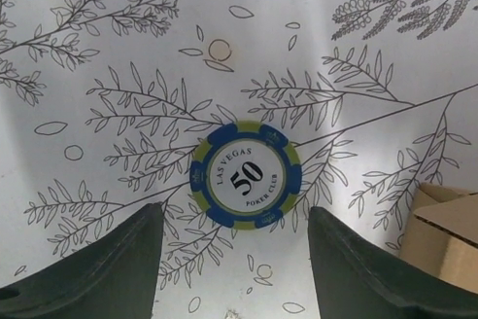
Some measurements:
the small poker chip at [246, 165] how wide
4.0 cm

Tell me the distance between the camera and the small poker chip at [246, 165].
14.9 cm

